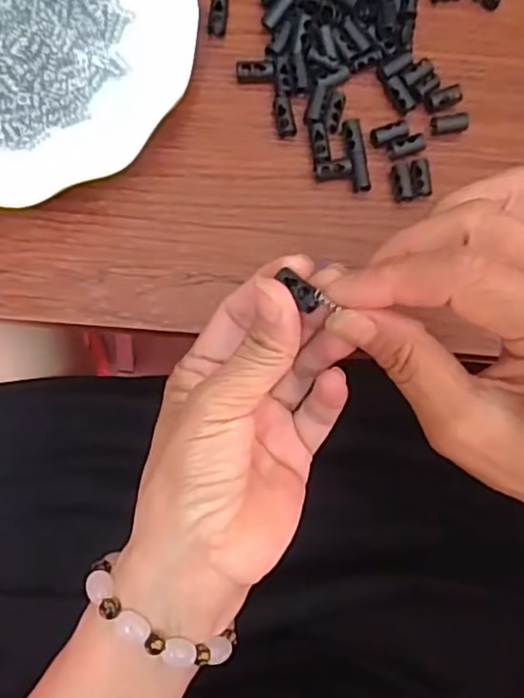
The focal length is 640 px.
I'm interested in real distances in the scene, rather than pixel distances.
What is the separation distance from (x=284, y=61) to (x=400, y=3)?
2.76 inches

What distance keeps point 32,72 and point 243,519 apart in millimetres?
234

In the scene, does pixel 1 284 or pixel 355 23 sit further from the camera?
pixel 355 23

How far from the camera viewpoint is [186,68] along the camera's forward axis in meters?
0.319

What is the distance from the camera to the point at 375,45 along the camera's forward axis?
345 mm

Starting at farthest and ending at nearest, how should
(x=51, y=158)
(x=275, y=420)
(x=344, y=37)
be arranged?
(x=344, y=37) → (x=51, y=158) → (x=275, y=420)

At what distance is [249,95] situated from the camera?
34.1cm

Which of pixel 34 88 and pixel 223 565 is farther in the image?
pixel 34 88

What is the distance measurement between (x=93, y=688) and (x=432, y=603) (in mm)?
237

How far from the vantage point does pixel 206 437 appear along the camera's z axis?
0.233 meters

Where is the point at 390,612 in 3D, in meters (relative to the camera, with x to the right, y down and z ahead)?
(0.082, 0.169, 0.398)

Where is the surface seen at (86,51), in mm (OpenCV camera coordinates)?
(-85, -143, 328)

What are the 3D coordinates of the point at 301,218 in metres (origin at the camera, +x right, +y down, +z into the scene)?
(0.020, -0.065, 0.334)

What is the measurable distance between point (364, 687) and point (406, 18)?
38.3 centimetres

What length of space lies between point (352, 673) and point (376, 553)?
7.6 centimetres

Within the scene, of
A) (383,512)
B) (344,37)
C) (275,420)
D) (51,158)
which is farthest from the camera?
(383,512)

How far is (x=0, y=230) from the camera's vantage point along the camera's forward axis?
0.317 metres

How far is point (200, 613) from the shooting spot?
24.1 cm

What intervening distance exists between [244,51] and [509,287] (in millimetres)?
215

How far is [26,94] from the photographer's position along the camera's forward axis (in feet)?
1.043

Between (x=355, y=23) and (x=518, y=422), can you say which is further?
(x=355, y=23)

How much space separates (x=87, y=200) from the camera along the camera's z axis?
322 mm

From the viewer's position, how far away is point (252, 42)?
0.348 m
